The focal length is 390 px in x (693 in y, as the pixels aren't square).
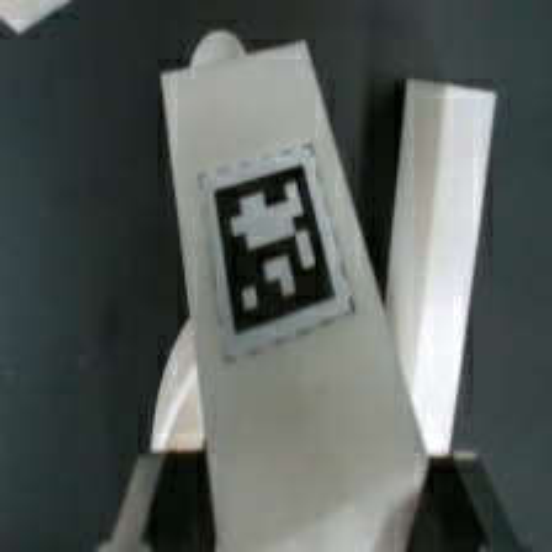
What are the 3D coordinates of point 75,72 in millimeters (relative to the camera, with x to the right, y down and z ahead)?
(-76, -42, 145)

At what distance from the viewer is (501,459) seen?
0.706ft

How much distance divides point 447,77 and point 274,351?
0.441 ft

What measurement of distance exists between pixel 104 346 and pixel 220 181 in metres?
0.10

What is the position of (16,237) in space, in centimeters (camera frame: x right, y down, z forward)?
(-10.2, -0.7, 15.1)

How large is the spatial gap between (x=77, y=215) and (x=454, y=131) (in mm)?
146

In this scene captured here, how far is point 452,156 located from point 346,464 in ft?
0.33

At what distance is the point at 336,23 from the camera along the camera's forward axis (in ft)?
0.53

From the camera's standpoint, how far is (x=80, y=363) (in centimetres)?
16.4

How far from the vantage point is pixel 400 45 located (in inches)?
6.55

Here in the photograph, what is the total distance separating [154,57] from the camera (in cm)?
15.0

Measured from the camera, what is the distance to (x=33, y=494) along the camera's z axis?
0.17 m

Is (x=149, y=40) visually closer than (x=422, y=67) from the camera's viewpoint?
Yes

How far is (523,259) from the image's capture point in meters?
0.20

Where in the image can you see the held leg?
(277, 259)

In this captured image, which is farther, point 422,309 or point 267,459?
point 422,309

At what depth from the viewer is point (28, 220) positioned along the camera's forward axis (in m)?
0.15

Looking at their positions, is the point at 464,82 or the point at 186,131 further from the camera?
the point at 464,82
